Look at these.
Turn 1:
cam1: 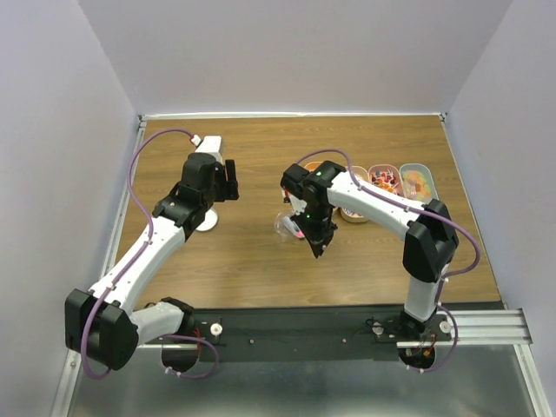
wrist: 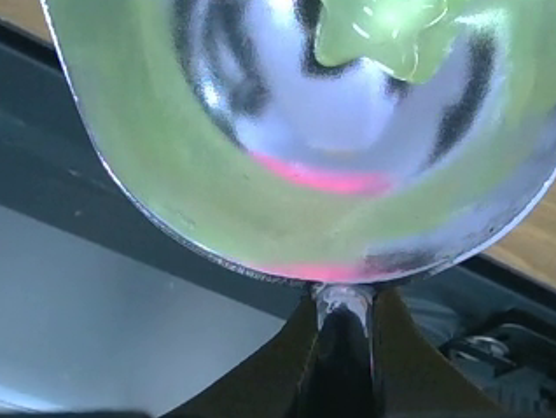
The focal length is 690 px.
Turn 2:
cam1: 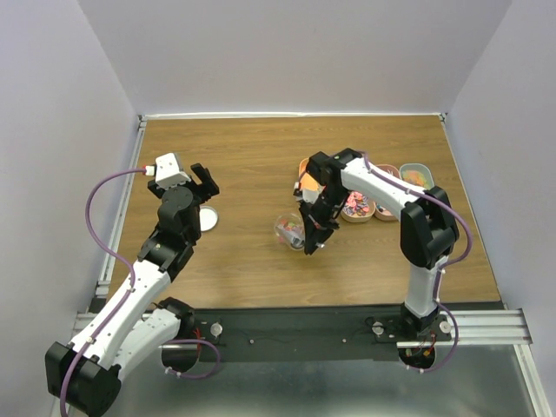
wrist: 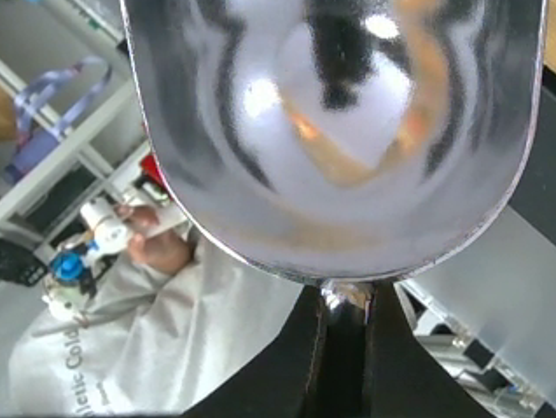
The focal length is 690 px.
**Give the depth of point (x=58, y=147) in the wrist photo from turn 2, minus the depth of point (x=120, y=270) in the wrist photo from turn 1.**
67.6 in.

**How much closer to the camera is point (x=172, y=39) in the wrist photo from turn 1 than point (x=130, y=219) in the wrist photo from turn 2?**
30.1 in.

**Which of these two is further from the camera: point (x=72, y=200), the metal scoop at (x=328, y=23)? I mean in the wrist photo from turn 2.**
Point (x=72, y=200).

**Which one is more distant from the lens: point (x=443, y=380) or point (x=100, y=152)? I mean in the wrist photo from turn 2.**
Point (x=100, y=152).

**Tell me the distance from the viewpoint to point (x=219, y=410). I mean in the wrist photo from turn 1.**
3.2 in.

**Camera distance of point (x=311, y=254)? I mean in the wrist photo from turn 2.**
4.2 in.

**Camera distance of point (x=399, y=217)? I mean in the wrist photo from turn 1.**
4.0 in.

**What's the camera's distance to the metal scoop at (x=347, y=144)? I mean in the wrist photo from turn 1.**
4.0 in.

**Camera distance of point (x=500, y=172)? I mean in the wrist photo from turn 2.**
4.0 in.

